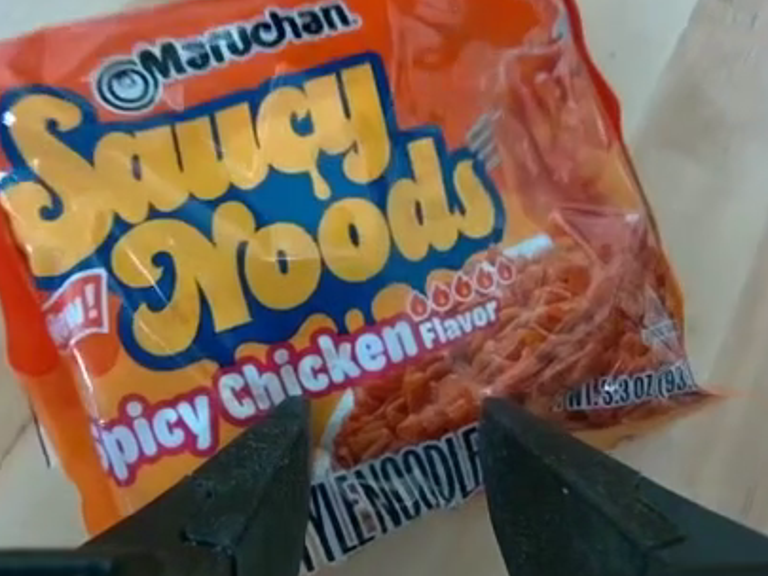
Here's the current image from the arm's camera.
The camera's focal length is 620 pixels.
I need to move sideways to line up with the packet at pixel 304,194, and the move is 0.7 inches left.
Along the tool axis, the packet at pixel 304,194 sits beyond the tool tip by 0.4 inches.
The TCP, moving up or down in the tool frame to center on the packet at pixel 304,194, needs to go 1.5 inches up.
